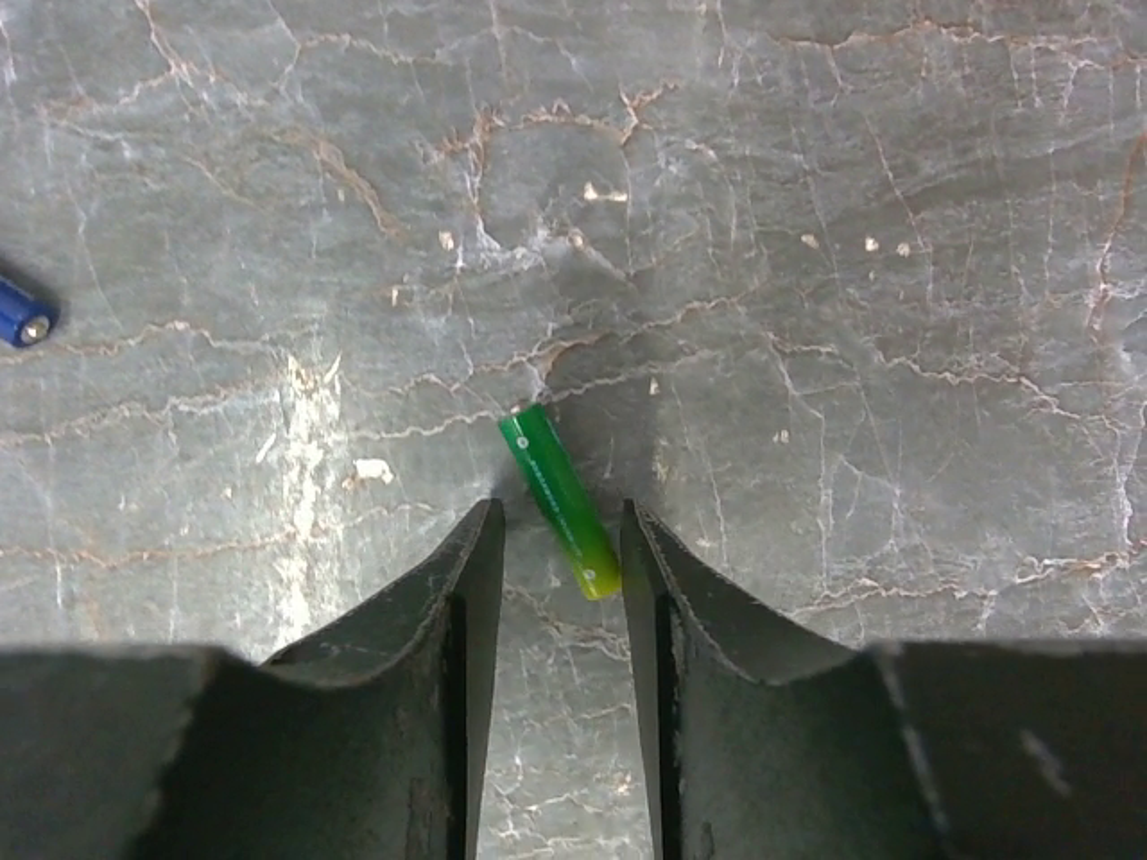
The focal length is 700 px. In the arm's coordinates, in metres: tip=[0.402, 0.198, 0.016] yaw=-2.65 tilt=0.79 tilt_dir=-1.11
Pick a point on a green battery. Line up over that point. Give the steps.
Green battery: at (560, 502)
Where the gripper would land: (559, 516)
Error right in the image ≈ 0.001 m
Error up in the image ≈ 0.003 m
Image right, in the arm's axes = (cos(yaw), sin(yaw)) = (cos(-2.65), sin(-2.65)) = (-0.882, -0.472)
Image up, in the arm's axes = (-sin(yaw), cos(yaw)) = (0.472, -0.882)
Move = error right × image right + error up × image up = 0.001 × (-0.882, -0.472) + 0.003 × (0.472, -0.882) = (0.001, -0.003) m
New position = tip + move = (0.402, 0.198) + (0.001, -0.003) = (0.403, 0.195) m
Distance to move = √(0.001² + (-0.003)²) = 0.003 m
Lined up before moving (within 0.02 m)? 0.003 < 0.02, so yes
